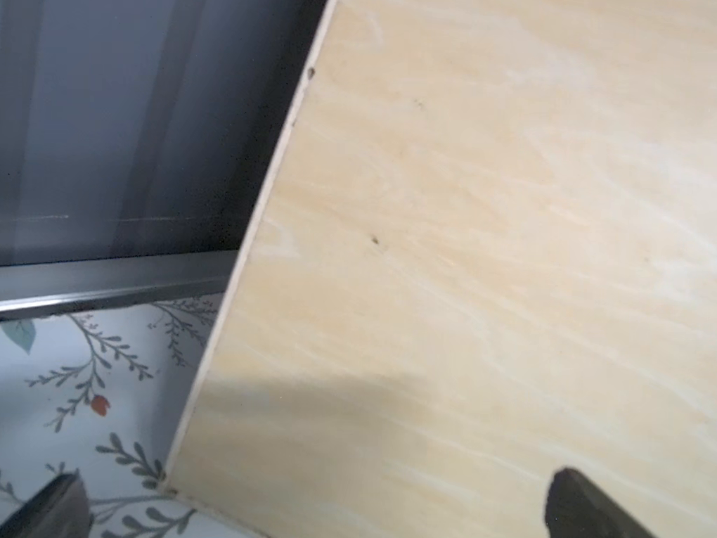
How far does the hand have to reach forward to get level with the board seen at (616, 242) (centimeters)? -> The board seen at (616, 242) is 6.0 cm ahead.
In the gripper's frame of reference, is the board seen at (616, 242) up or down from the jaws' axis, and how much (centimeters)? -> Move 2.1 cm up.
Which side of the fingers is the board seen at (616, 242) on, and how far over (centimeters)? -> Probably 8.9 cm to the right.
